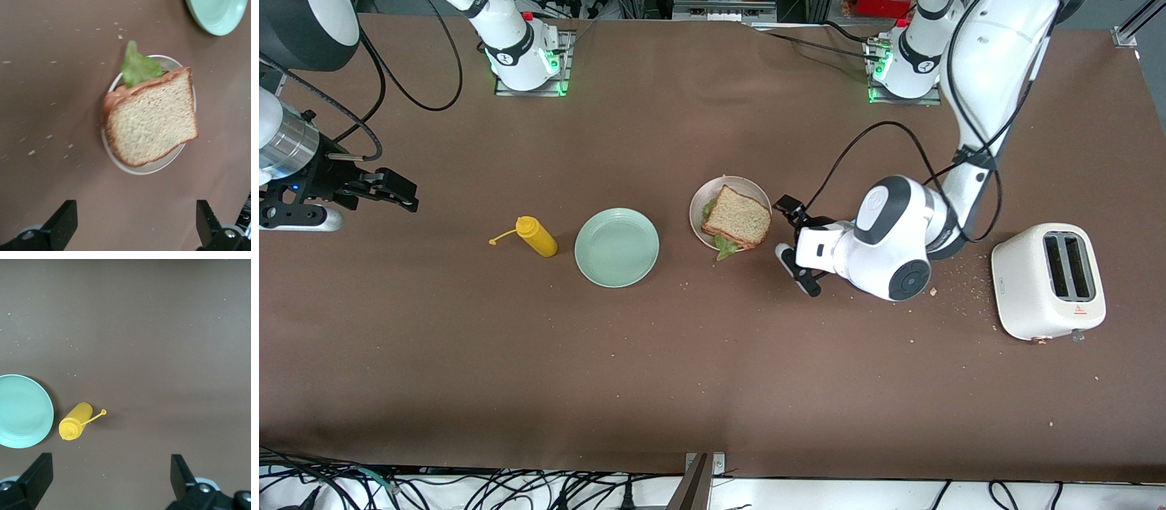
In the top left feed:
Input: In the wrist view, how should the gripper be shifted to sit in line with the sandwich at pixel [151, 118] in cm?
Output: right by 1.3 and up by 6.5
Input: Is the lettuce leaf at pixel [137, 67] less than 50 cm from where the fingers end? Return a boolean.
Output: true
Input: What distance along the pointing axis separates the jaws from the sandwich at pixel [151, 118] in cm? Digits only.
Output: 13.2
